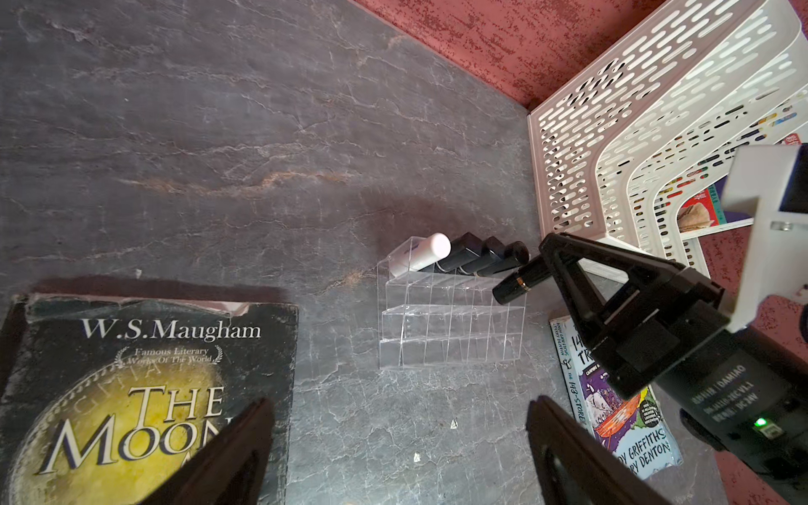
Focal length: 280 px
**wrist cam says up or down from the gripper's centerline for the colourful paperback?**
down

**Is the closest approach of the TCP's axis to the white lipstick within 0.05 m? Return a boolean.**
true

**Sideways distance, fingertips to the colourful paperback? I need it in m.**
0.287 m right

